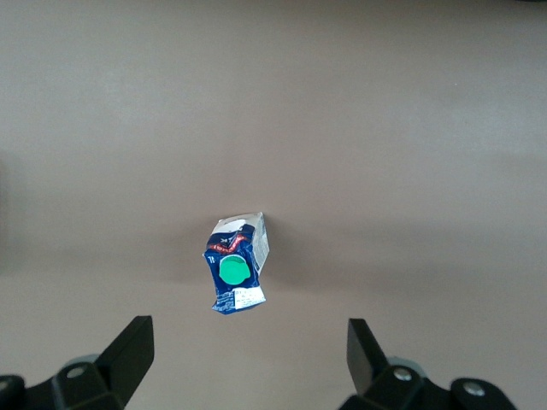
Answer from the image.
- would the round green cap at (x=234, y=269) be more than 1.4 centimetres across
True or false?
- True.
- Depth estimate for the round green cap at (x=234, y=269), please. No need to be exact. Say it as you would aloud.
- Thirty-seven centimetres.
